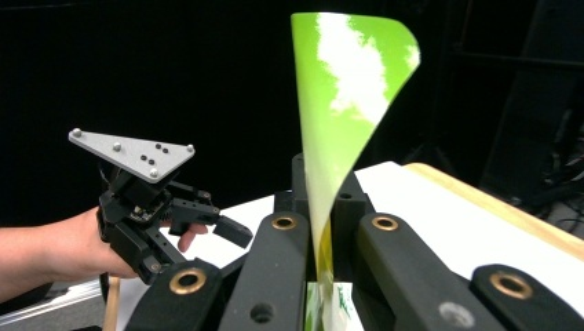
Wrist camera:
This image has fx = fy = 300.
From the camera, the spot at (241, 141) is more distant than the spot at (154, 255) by 79.8cm.
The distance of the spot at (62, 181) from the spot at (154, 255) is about 84.1cm.
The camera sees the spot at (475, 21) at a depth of 119.1cm.
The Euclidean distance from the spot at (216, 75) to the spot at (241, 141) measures 23.6cm.
